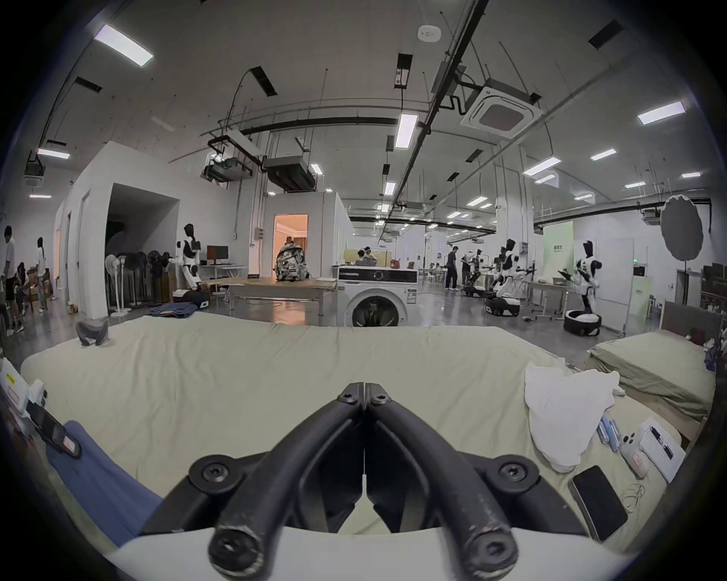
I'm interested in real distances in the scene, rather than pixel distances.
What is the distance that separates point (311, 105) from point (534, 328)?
20.678 feet

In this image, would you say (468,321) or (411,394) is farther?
(468,321)

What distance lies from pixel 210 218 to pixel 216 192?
2.686 ft

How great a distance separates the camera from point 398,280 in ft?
5.049

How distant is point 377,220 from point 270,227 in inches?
155.04

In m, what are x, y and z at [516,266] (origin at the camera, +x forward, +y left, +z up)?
(3.560, -3.044, 0.478)

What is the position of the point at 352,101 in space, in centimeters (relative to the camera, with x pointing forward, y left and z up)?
(332.5, 21.9, 391.7)

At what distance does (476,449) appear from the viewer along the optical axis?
0.280m

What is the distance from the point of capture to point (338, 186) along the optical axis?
7.733 meters

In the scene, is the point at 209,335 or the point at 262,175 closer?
the point at 209,335

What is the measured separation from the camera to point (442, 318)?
3.707 m

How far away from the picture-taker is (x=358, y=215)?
814.7 centimetres

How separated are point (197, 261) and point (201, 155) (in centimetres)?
361.0

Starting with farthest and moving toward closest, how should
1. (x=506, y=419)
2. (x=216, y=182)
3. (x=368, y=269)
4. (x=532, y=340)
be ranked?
(x=216, y=182) > (x=532, y=340) > (x=368, y=269) > (x=506, y=419)

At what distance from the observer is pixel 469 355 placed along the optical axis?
0.687 metres

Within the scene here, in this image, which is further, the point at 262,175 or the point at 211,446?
the point at 262,175

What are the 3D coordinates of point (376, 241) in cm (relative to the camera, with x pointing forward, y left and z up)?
(793.9, -48.5, 185.8)

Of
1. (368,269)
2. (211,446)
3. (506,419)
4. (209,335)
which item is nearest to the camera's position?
(211,446)

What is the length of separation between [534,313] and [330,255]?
18.912 ft

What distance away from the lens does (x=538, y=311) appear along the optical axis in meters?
3.987

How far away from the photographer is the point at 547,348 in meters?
2.033

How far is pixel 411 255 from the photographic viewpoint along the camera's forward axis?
738.8cm

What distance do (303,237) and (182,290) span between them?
14.481 ft
